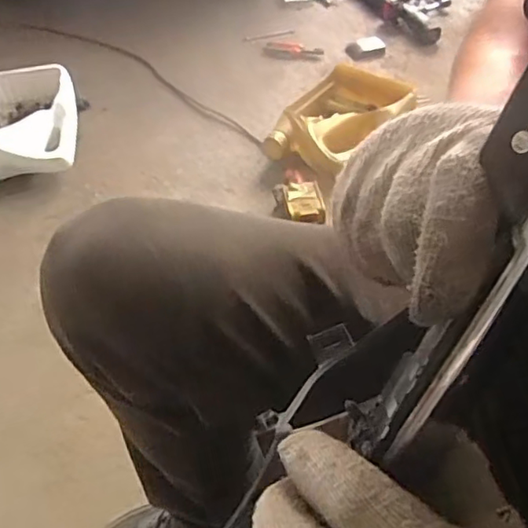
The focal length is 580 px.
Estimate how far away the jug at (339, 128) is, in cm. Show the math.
Opposite edges: (274, 160), (376, 72)
Real span ≈ 27.7 cm
Span in pixels = √((376 − 274)² + (160 − 72)²) = 135 px
Distance from the camera = focal length × real span / span in pixels = 580 × 27.7 / 135 = 119.0 cm
